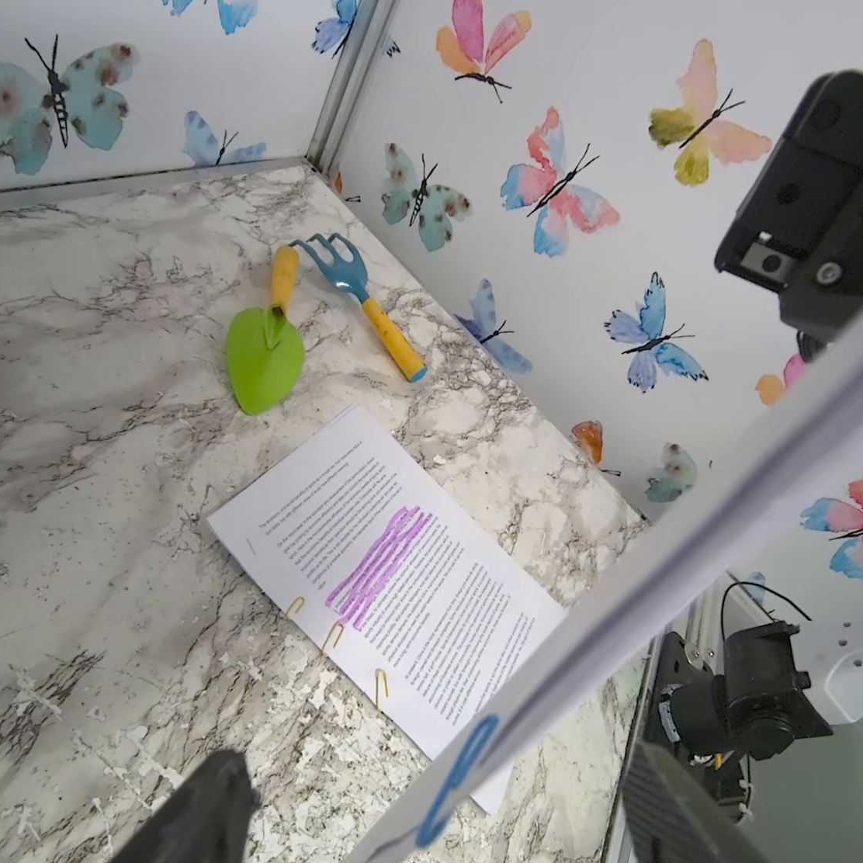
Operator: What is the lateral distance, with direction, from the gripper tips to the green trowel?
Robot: 15 centimetres to the left
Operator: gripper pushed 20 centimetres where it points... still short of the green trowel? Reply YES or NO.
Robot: YES
